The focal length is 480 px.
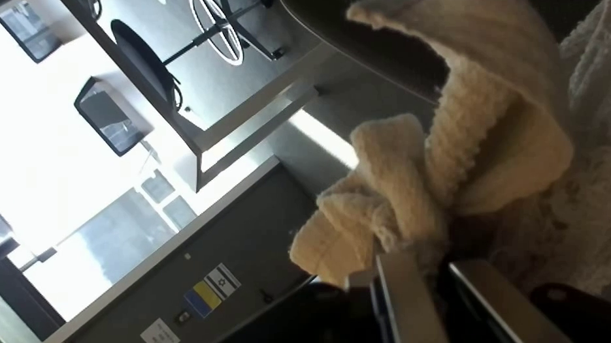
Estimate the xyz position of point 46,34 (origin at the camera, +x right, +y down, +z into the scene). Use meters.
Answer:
(-1.478, -0.784, 2.838)

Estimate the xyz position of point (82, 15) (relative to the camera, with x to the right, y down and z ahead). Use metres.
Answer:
(-0.951, -0.663, 2.114)

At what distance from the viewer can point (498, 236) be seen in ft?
0.459

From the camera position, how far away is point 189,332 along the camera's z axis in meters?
3.921

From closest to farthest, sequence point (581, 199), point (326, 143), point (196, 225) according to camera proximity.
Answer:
point (581, 199), point (326, 143), point (196, 225)

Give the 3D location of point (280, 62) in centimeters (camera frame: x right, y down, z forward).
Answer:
(-15.9, -70.3, 315.2)

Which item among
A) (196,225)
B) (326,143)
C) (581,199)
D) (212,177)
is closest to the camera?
(581,199)

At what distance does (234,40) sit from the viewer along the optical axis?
122.36 inches

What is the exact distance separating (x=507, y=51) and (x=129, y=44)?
2598 mm

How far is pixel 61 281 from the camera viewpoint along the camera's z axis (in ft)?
15.555

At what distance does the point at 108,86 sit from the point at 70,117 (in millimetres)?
2544

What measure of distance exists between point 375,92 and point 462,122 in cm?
256.4

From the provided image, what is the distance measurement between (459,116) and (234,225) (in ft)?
13.558

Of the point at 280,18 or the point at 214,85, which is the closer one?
the point at 280,18

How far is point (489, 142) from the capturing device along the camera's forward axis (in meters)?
0.130

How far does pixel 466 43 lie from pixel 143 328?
164.43 inches

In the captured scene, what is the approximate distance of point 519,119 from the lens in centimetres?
12.6

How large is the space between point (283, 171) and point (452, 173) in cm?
423.4

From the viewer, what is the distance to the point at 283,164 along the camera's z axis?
14.260 feet

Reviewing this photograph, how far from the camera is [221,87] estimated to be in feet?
13.414

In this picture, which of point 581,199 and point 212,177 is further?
point 212,177

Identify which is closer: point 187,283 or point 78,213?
point 187,283

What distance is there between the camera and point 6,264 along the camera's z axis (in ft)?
15.408
